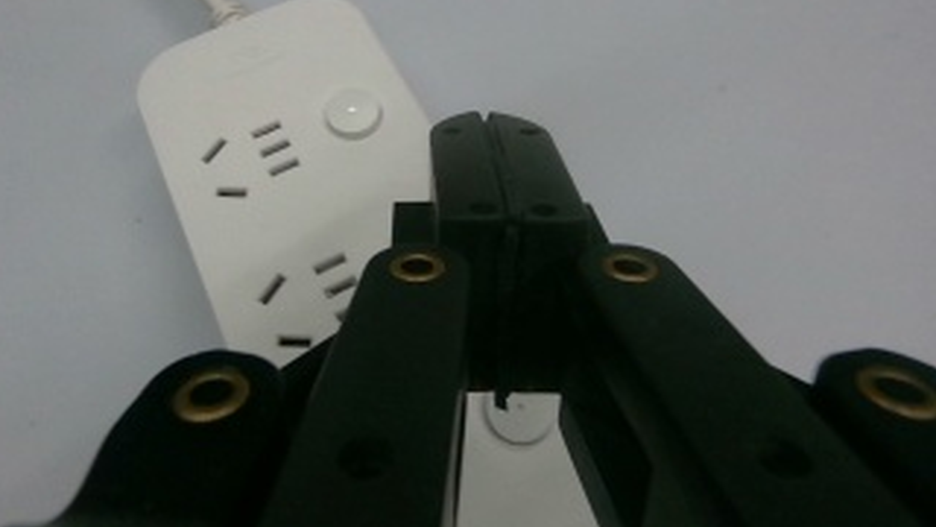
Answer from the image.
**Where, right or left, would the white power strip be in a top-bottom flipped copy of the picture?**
left

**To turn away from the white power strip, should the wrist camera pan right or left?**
right

